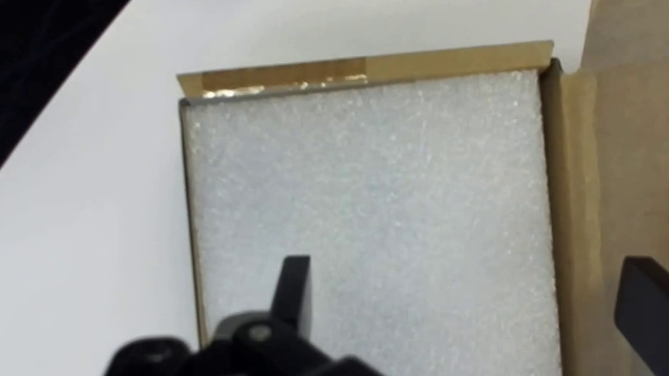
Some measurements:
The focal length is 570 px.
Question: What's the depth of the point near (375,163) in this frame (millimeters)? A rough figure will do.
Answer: Roughly 194 mm

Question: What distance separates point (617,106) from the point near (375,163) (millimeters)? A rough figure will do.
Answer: Roughly 84 mm

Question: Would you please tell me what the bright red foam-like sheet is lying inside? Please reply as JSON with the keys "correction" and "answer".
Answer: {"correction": "The foam-like sheet is white, not bright red.", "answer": "It is lying inside an open cardboard box."}

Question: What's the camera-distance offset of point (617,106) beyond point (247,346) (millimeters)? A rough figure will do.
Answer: Roughly 81 mm

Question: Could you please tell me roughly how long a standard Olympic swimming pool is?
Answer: A standard Olympic swimming pool is 50 metres long.

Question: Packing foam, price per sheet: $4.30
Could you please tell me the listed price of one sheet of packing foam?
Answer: $4.30 per sheet

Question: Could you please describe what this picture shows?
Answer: An open brown cardboard box with a white, foam-like sheet inside sits on a white surface, with dark gripper parts visible at the bottom and right edges.

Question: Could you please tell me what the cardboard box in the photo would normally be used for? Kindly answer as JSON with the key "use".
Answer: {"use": "holding, storing or shipping items"}

